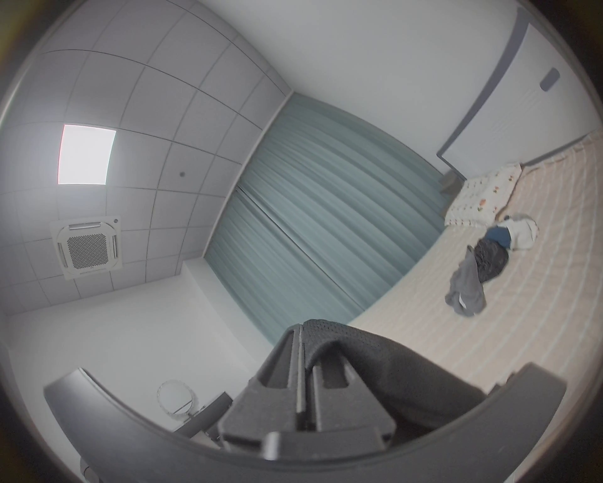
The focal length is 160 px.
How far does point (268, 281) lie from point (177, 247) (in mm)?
1662

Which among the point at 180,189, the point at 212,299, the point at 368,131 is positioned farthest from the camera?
the point at 212,299

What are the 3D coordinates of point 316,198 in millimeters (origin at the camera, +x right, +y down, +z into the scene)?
(190, -513, 1893)

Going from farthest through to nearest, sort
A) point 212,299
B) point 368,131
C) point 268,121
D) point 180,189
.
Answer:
point 212,299 > point 268,121 > point 180,189 > point 368,131

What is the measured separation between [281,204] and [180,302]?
2417 millimetres

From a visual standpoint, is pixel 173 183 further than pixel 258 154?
No

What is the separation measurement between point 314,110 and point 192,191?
1.955 metres

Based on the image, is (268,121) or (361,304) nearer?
(361,304)

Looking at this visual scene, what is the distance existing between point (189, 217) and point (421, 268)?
9.501ft

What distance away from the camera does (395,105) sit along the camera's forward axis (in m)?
0.949

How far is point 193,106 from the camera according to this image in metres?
1.172

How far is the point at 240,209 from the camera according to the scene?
2435mm

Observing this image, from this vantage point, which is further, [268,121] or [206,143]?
[268,121]

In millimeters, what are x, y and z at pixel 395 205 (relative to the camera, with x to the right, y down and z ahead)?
(991, -384, 1526)

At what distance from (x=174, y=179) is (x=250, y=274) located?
1.709 m

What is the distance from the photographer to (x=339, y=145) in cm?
171.3

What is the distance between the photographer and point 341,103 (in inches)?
58.56

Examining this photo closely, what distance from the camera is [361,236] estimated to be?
1.709m

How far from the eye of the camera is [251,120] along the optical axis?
1.824m

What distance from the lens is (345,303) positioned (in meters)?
1.845

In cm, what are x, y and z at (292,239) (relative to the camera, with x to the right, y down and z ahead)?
(-10.5, -3.0, 207.7)

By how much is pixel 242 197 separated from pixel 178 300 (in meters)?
2.115

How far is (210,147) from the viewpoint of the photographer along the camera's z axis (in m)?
1.695
